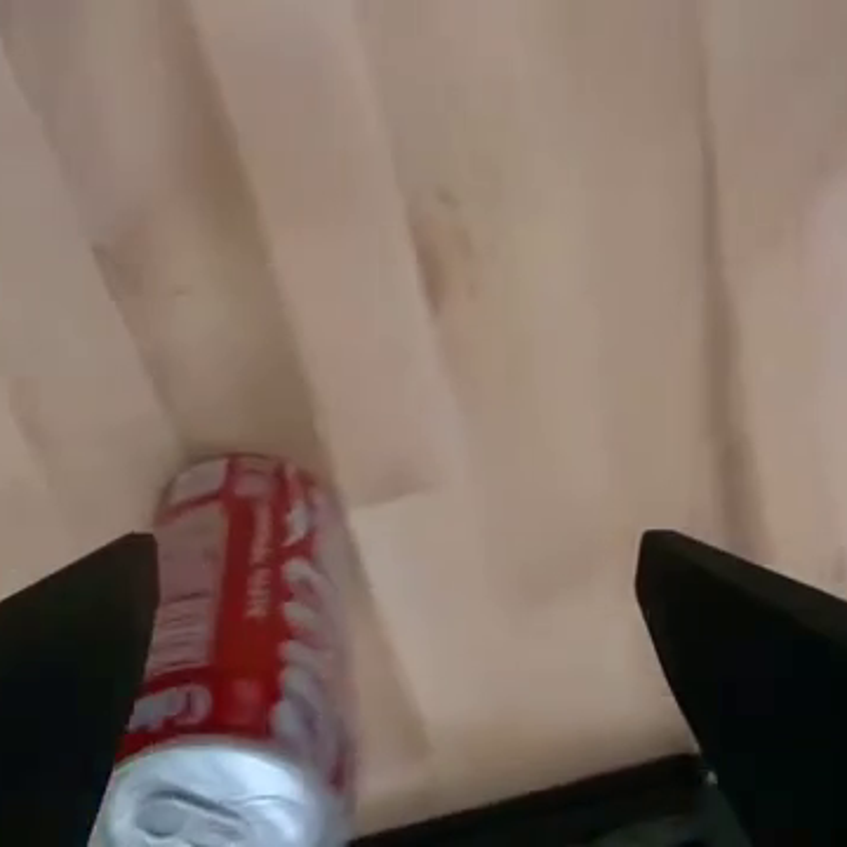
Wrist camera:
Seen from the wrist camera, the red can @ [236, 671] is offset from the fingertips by 0.032 meters to the left.
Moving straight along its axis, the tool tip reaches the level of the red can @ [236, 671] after 0.037 meters.
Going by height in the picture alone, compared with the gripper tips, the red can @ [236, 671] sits lower.
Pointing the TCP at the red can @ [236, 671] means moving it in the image down.
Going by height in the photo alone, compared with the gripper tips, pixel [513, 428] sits higher.
